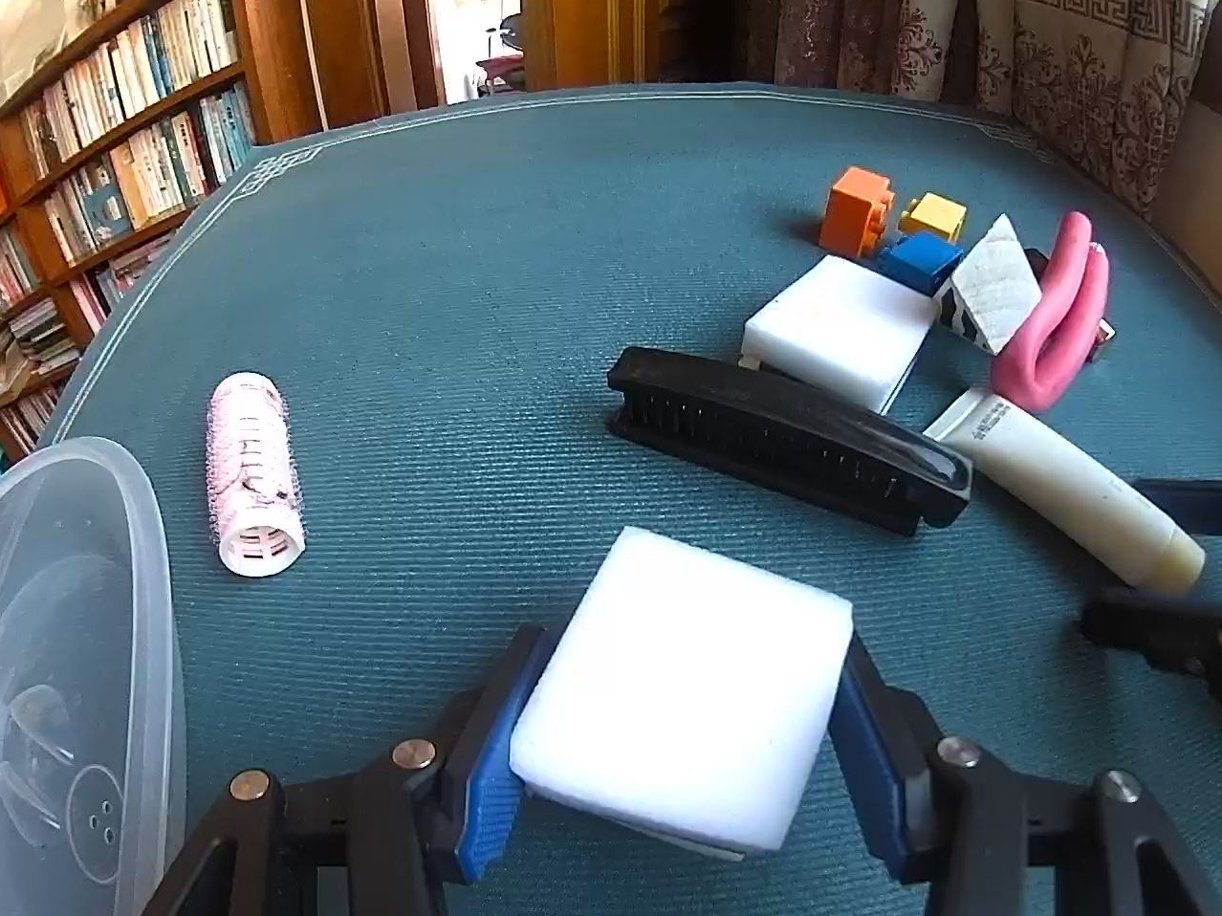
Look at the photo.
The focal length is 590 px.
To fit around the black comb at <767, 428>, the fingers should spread 3 centimeters.
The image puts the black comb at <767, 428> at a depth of 15 centimeters.
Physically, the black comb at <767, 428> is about 10 centimeters in length.
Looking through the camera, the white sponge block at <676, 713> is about 9 centimeters away.
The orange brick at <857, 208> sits 21 centimeters from the camera.
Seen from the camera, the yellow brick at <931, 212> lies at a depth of 21 centimeters.
